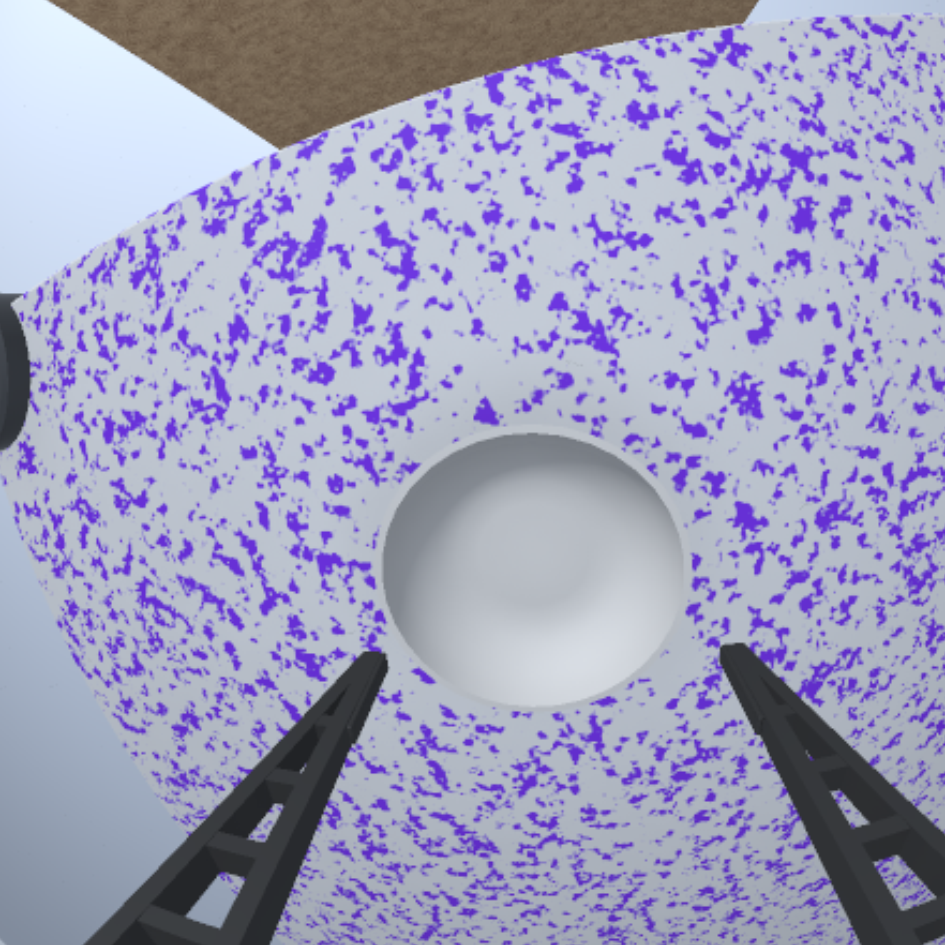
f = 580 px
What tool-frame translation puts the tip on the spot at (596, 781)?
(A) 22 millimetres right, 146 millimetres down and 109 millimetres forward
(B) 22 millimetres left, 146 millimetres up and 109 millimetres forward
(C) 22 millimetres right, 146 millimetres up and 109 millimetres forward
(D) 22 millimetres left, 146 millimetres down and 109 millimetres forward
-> (A)
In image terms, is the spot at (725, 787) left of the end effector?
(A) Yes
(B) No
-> (B)
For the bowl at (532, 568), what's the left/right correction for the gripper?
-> 7 millimetres left.
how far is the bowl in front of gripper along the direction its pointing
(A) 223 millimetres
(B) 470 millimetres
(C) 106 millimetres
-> (C)
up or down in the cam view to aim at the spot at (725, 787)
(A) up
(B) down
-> (B)
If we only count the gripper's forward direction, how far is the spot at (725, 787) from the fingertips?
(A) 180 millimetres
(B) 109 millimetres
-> (B)
